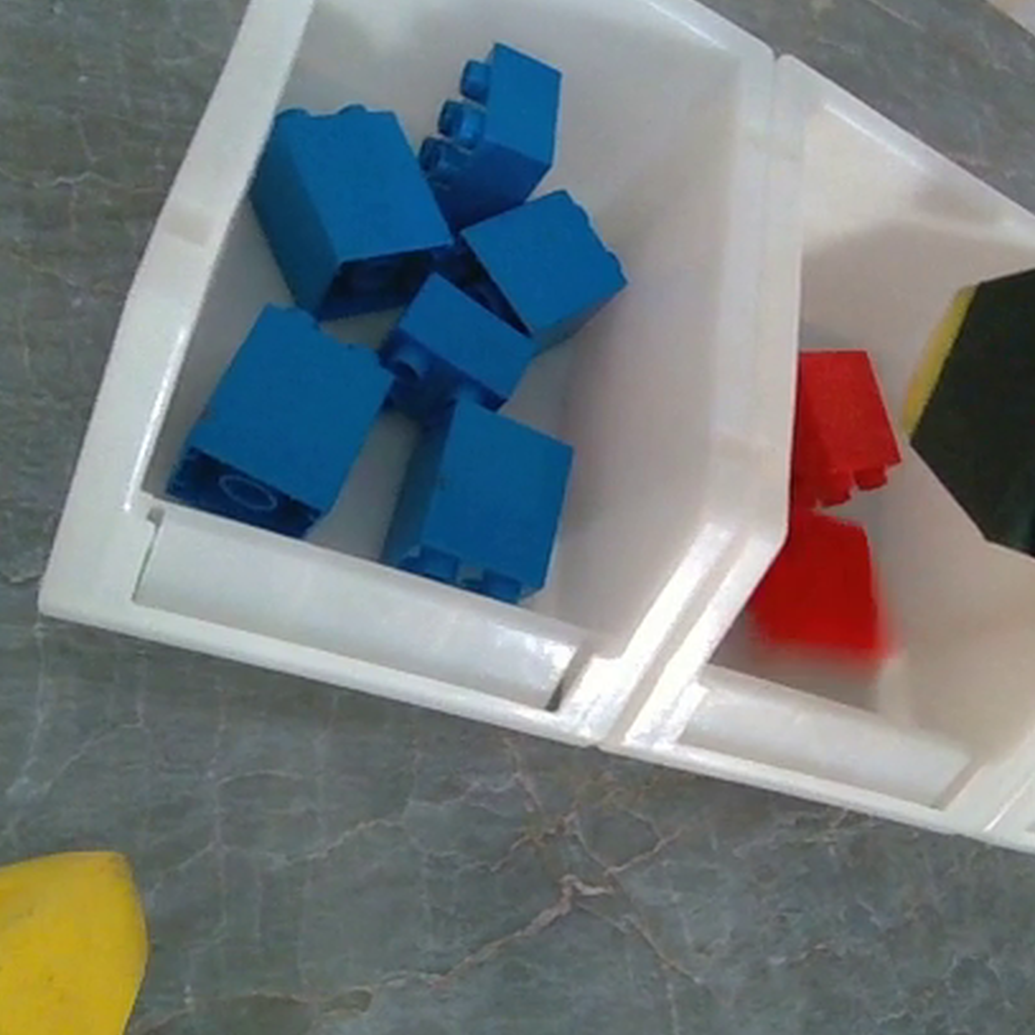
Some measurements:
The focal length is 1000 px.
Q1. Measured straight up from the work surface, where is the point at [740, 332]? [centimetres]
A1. 7.9 centimetres

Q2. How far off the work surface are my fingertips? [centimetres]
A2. 14.7 centimetres

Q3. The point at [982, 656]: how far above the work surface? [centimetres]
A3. 4.5 centimetres

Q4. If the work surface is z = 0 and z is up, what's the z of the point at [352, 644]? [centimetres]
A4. 3.5 centimetres

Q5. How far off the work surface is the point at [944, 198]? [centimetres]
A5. 7.5 centimetres

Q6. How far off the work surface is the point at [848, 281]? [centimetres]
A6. 3.1 centimetres

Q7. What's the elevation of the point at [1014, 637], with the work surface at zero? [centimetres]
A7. 5.6 centimetres

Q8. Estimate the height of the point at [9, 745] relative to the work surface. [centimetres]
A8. 0.0 centimetres

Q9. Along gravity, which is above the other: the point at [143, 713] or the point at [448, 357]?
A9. the point at [448, 357]

